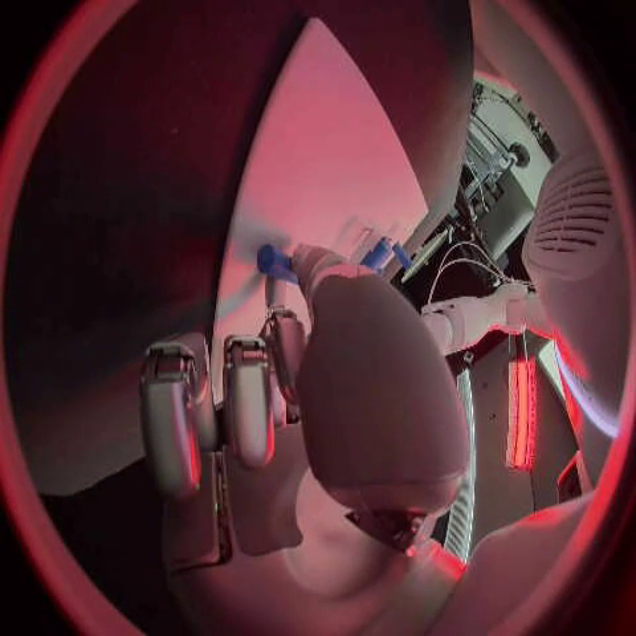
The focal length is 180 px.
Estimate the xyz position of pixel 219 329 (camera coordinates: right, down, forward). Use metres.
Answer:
(-0.078, 0.008, 0.134)

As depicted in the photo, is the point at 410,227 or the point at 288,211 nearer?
the point at 288,211

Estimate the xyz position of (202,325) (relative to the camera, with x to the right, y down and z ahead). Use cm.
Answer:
(-8.4, 0.5, 11.8)

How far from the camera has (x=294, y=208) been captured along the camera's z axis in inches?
3.88

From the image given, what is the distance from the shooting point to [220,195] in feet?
0.216

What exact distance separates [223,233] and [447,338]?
46.7 centimetres

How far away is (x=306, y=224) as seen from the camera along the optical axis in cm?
11.7

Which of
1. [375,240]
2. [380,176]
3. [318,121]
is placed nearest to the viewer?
[318,121]

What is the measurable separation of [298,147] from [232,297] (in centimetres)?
8.8

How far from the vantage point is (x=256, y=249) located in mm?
102

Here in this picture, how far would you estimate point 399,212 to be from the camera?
21.1cm

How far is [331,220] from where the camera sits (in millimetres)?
132

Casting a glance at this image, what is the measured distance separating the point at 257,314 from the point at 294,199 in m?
0.095

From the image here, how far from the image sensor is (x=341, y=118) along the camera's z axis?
69 millimetres

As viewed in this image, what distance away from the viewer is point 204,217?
6.8cm

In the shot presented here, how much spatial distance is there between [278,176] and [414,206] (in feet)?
0.807

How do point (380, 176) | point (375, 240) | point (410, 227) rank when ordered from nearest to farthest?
point (380, 176) < point (375, 240) < point (410, 227)

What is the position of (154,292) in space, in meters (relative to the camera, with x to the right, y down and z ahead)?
(-0.084, -0.010, 0.071)

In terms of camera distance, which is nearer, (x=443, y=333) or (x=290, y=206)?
(x=290, y=206)

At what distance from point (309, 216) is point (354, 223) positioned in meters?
0.064

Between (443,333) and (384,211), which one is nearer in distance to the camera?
(384,211)

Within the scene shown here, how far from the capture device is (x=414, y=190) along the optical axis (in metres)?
0.188
